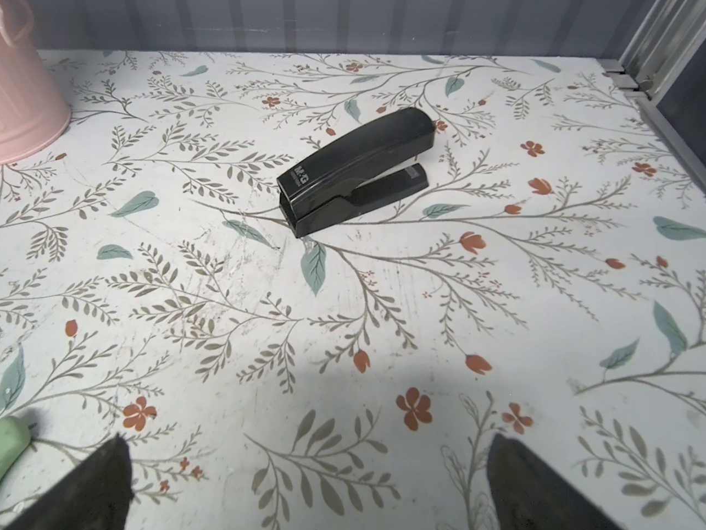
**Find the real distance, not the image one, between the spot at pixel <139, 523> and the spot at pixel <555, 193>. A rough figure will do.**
About 0.30 m.

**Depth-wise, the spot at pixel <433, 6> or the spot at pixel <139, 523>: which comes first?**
The spot at pixel <139, 523>.

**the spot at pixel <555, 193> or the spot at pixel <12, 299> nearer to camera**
The spot at pixel <12, 299>.

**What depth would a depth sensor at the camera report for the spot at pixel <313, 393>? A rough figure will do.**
About 0.18 m.

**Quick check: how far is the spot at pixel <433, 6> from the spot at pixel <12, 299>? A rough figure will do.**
About 0.42 m.

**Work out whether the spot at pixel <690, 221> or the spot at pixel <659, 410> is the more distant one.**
The spot at pixel <690, 221>.

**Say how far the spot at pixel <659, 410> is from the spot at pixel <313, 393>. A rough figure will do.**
About 0.16 m.

